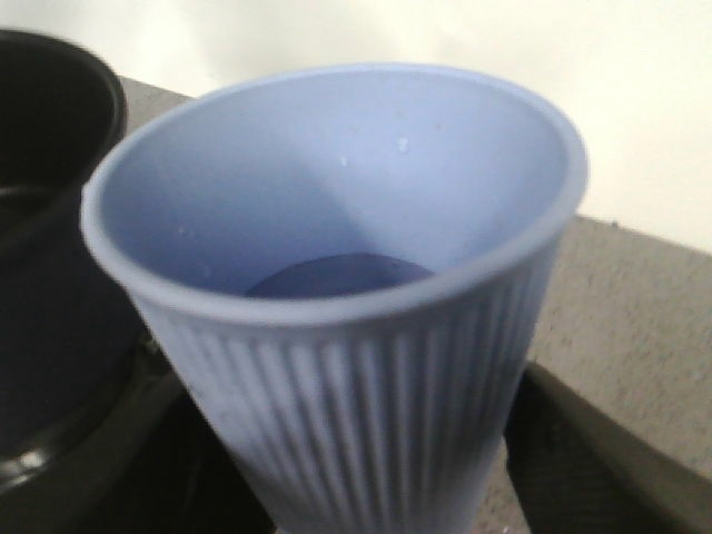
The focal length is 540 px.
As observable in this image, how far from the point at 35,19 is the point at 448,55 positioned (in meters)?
0.400

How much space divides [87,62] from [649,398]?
307 millimetres

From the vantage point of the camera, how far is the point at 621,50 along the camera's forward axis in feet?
1.019

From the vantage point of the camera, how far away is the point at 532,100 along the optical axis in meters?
0.104

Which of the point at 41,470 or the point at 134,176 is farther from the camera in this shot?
the point at 41,470

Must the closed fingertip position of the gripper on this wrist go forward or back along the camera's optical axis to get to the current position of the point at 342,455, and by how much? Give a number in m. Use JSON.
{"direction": "back", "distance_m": 0.035}

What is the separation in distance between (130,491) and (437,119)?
3.54 inches

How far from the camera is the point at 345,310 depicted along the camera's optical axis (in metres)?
0.062

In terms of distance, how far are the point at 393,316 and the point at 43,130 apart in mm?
262

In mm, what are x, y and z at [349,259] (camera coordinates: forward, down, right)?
(141, 1, -3)

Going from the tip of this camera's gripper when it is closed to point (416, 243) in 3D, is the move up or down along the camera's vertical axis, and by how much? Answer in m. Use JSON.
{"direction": "up", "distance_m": 0.035}

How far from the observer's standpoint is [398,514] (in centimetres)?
9.7

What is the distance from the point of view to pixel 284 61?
0.418m

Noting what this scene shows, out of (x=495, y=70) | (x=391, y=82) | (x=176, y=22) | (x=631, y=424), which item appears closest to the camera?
(x=391, y=82)

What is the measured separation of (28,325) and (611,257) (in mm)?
324

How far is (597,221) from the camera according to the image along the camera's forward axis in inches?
14.92

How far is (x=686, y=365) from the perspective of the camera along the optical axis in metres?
0.300

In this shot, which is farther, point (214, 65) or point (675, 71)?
point (214, 65)

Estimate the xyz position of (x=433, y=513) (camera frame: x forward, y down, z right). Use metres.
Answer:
(0.101, 0.048, 0.013)

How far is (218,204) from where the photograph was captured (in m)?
0.117

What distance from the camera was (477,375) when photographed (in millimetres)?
77

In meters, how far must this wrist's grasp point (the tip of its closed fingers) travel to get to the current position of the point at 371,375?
0.051

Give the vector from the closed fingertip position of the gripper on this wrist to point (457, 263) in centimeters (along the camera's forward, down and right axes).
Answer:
(1.1, -3.0, 2.2)

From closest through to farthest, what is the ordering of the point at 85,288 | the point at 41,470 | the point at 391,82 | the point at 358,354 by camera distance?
the point at 358,354
the point at 391,82
the point at 85,288
the point at 41,470

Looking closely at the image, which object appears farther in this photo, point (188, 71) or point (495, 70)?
point (188, 71)

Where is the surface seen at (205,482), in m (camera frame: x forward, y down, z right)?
(0.110, 0.045, -0.031)

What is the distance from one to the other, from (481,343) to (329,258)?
0.243 ft
